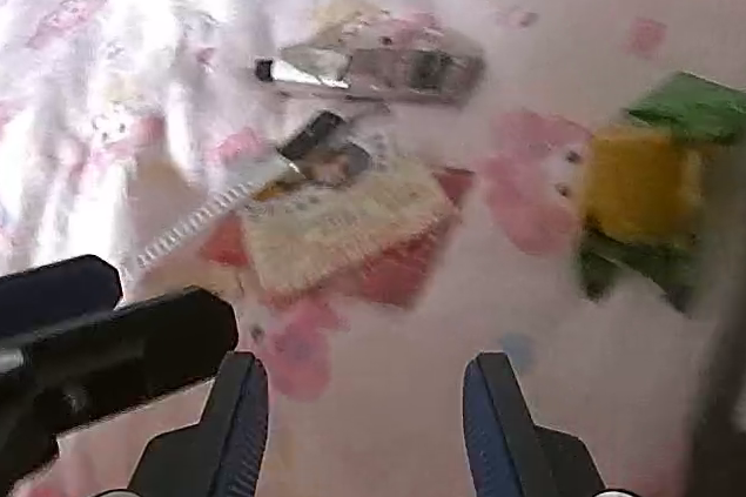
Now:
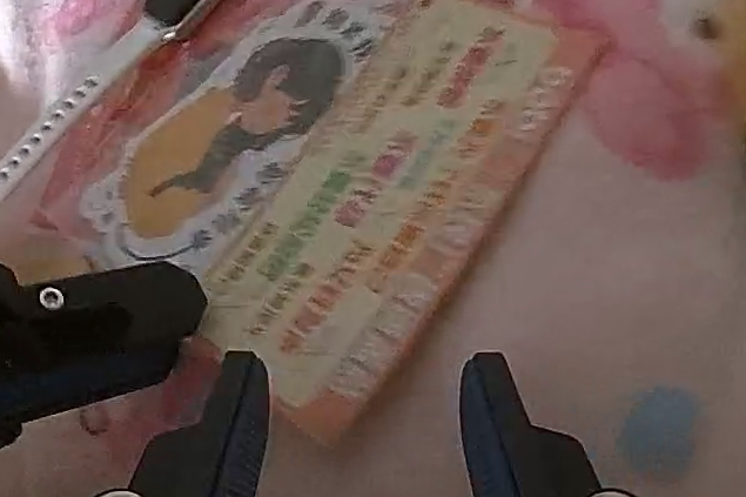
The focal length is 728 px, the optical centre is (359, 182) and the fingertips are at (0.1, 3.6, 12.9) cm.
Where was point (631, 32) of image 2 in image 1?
[529, 190]
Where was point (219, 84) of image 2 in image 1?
[314, 196]
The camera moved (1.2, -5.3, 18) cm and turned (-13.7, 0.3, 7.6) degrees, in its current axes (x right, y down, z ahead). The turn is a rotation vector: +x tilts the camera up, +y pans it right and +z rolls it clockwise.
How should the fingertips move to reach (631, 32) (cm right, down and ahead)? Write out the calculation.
Match in image 1: (529, 190)
Lens distortion: too large to triangulate
Estimated depth ≈ 15.6 cm
Right of the camera ≈ 6.2 cm
Down from the camera ≈ -3.4 cm
Offset = (right, down, depth) - fingertips = (6.2, -3.4, 15.6) - (0.1, 3.6, 12.9) = (6.1, -7.0, 2.7) cm
Would the fingertips close on that exact spot? no
